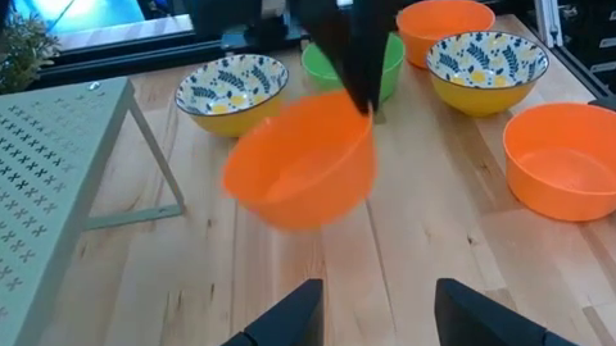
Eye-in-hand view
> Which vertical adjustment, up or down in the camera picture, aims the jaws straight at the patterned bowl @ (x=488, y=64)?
up
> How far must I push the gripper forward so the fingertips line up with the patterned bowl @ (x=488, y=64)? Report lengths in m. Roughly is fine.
approx. 0.41 m
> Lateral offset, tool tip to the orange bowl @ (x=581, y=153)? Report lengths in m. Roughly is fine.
0.21 m to the right
